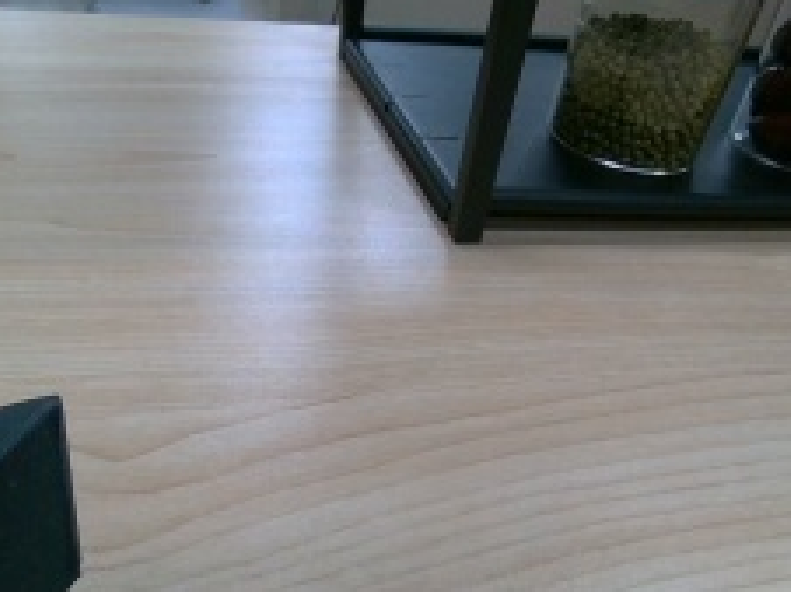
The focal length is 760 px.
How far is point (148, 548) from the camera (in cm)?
15.0
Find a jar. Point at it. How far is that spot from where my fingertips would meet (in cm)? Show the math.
Where the fingertips would meet: pixel (435, 425), depth: about 11.4 cm
Jar: pixel (673, 5), depth: about 27.1 cm
Ahead = object depth - fingertip depth = 27.1 - 11.4 = 15.7 cm
Right of the fingertips: about 9.9 cm
Down from the fingertips: about -14.0 cm
Total distance = sqrt(ahead^2 + right^2 + down^2) = sqrt(15.7^2 + 9.9^2 + (-14.0)^2) = 23.2 cm
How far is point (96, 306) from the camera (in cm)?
21.0
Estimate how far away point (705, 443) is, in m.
0.195
